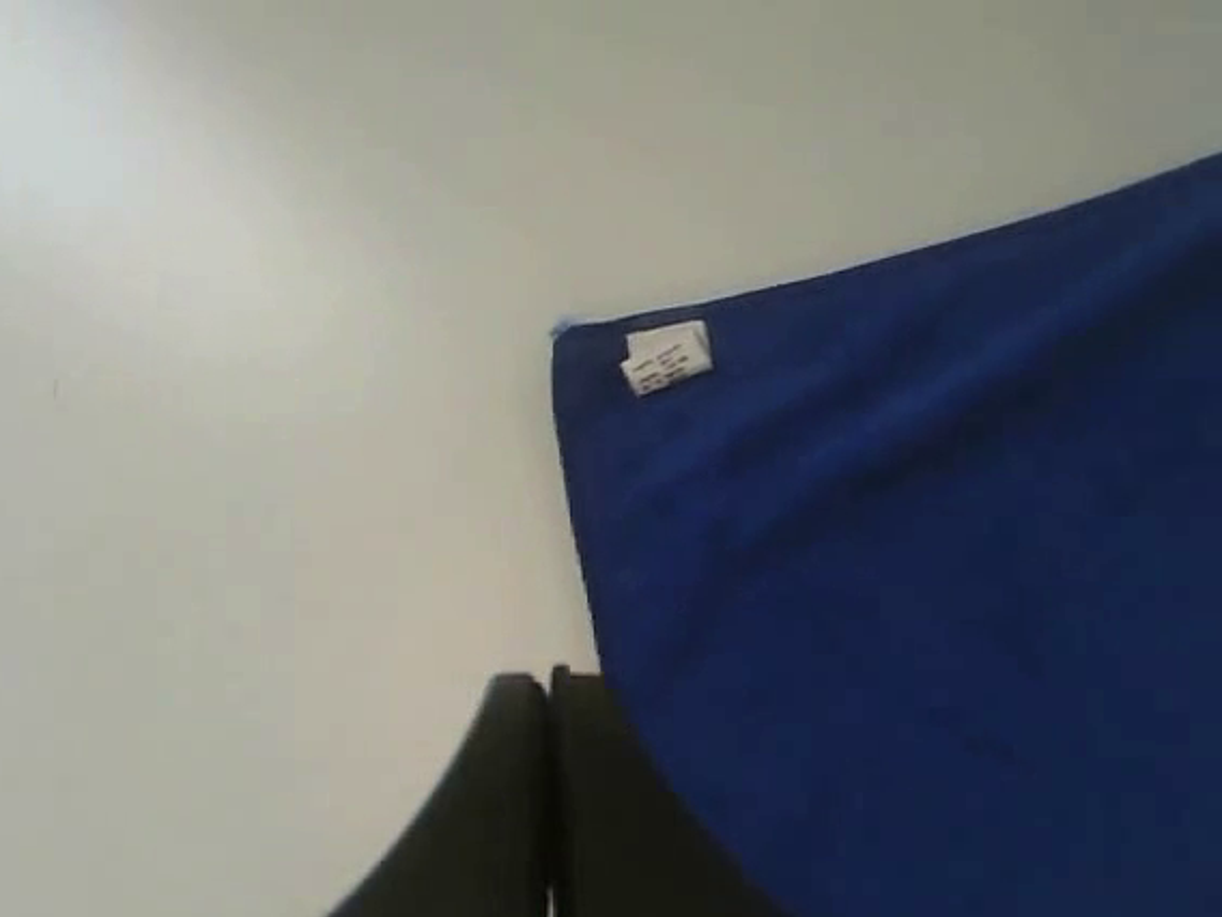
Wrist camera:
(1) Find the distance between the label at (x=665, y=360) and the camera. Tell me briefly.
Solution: The depth is 33.5 cm.
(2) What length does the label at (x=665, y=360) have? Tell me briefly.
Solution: Around 2.9 cm, longest side.
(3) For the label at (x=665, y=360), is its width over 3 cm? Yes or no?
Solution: No.
